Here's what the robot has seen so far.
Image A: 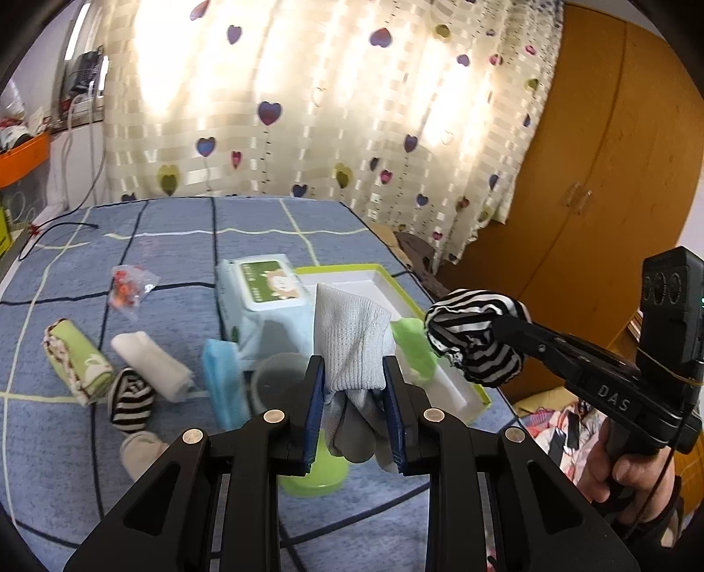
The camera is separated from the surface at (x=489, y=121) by 0.715 m.
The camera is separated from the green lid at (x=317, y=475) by 0.157 m.
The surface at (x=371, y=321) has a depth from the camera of 0.112 m.
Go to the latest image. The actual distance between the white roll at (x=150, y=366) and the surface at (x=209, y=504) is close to 0.215 m.
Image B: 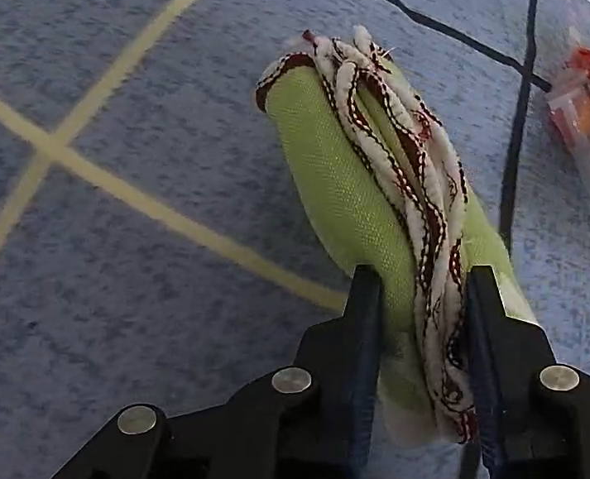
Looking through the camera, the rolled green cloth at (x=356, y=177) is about 0.119 m away.
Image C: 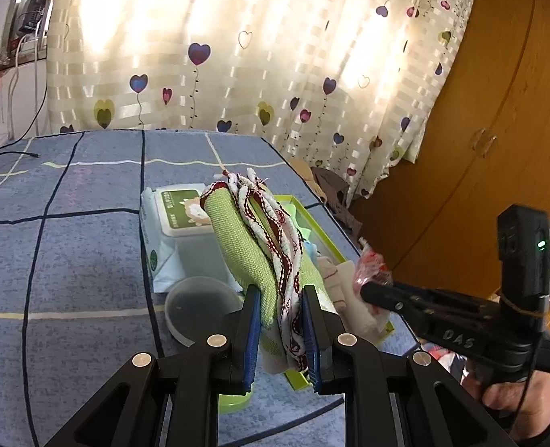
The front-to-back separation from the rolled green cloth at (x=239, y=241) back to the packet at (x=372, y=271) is 0.080 m.
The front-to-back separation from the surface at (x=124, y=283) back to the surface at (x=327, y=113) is 0.610 m.
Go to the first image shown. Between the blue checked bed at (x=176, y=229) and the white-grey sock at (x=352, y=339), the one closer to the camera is the white-grey sock.
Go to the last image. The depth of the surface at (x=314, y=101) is 0.783 m.
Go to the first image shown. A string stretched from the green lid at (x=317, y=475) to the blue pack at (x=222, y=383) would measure 0.110 m.
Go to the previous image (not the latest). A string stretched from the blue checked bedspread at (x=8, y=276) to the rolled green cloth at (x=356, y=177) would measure 0.106 m.
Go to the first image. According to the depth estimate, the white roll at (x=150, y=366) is 0.201 m from the camera.
